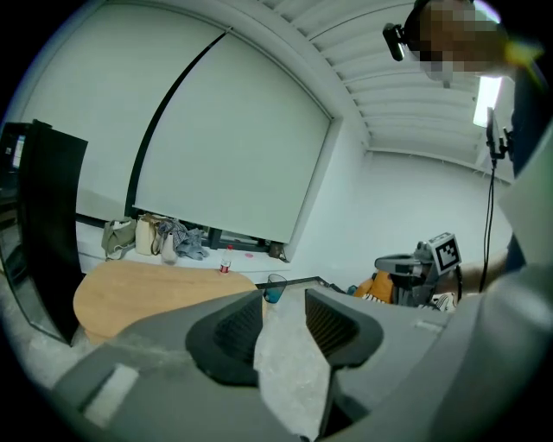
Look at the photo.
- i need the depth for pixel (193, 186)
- 96.2 cm
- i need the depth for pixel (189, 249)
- 90.0 cm
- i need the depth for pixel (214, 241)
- 121.0 cm
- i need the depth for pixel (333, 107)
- 130.9 cm
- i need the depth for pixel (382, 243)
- 169.1 cm
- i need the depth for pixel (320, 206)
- 162.8 cm
